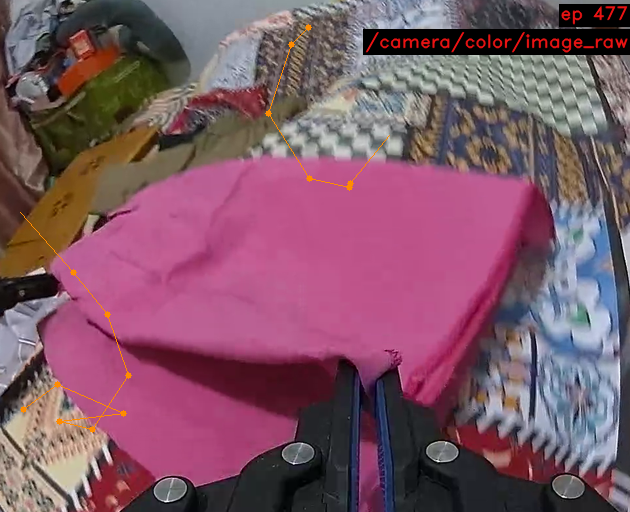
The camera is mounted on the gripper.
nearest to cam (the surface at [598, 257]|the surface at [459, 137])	surface at [598, 257]
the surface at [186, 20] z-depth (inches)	58.8
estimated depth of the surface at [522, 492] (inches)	2.5
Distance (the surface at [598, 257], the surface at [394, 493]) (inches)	9.5
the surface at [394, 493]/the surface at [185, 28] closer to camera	surface at [394, 493]
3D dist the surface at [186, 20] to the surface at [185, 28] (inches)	1.6
